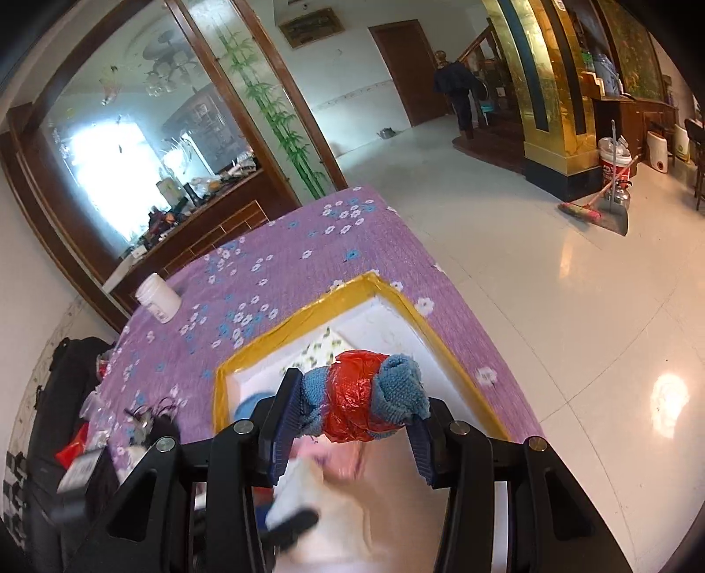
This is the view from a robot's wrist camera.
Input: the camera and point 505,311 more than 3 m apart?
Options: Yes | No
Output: No
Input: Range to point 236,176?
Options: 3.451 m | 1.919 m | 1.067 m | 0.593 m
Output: 1.067 m
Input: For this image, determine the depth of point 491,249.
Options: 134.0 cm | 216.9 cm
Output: 134.0 cm
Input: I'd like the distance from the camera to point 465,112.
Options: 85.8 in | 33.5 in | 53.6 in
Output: 85.8 in
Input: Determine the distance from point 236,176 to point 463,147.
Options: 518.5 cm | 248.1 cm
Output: 248.1 cm
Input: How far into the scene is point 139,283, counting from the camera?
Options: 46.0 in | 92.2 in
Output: 46.0 in
